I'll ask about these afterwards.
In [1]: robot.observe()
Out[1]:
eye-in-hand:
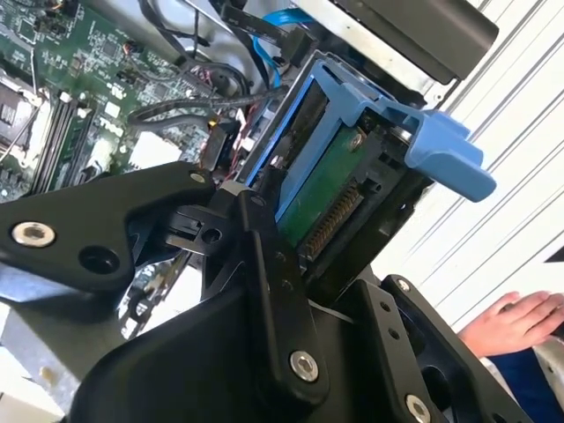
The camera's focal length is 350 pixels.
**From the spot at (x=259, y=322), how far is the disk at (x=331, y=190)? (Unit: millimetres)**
51 mm

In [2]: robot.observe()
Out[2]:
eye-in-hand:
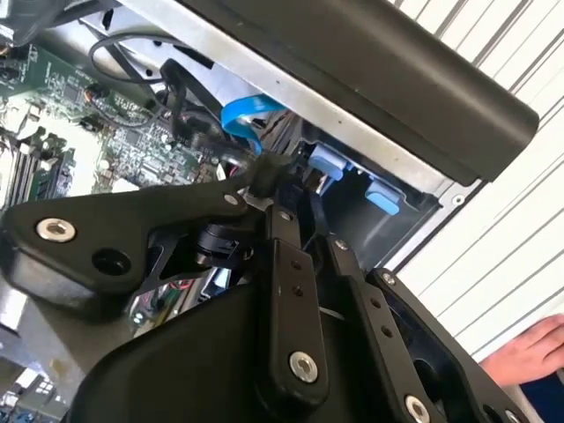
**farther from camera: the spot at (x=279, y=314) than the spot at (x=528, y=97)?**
no

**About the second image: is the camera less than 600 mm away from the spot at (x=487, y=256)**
yes

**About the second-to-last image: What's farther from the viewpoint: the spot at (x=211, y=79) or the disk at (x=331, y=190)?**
the spot at (x=211, y=79)

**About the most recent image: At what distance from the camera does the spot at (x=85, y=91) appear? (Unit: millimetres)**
292 mm

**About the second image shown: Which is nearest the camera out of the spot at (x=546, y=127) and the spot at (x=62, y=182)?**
the spot at (x=546, y=127)

